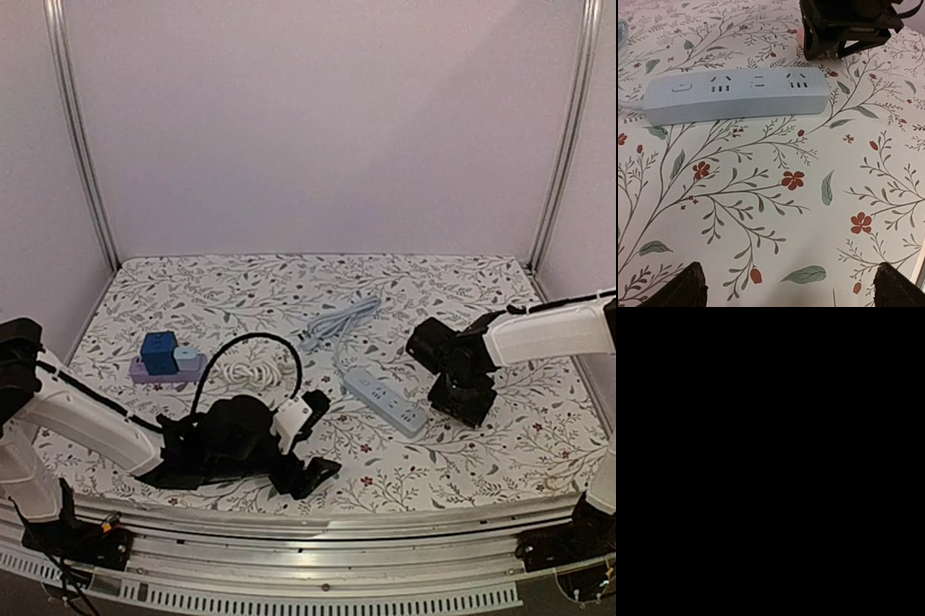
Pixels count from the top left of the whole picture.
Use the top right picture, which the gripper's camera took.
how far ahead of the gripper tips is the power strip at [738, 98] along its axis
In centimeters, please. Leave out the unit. 12.8
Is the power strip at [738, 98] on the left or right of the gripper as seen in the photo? left
